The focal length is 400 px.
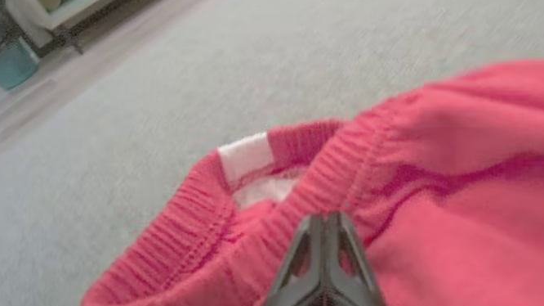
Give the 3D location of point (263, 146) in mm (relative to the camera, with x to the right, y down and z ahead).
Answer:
(-3, -2, 144)

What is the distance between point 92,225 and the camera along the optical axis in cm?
24.5

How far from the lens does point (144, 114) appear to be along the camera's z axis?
0.319 metres

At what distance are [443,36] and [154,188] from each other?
0.611ft

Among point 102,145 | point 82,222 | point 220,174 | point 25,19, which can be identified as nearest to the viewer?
point 220,174

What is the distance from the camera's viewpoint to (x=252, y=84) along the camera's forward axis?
0.912 feet

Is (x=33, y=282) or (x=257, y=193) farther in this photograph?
(x=33, y=282)

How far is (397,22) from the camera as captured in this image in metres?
0.262

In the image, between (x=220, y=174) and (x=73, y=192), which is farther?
(x=73, y=192)

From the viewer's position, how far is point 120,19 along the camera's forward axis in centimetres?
213.4

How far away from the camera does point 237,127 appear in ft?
0.805

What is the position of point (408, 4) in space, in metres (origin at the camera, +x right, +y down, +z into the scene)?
(0.094, -0.102, 0.279)

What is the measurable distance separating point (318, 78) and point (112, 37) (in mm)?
1920

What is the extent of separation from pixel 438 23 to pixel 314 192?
18.2 cm

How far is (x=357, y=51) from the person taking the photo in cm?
25.3

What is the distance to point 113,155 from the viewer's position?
292mm

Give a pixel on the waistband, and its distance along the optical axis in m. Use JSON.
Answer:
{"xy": [318, 186], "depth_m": 0.110}

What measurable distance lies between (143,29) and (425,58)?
5.995 ft
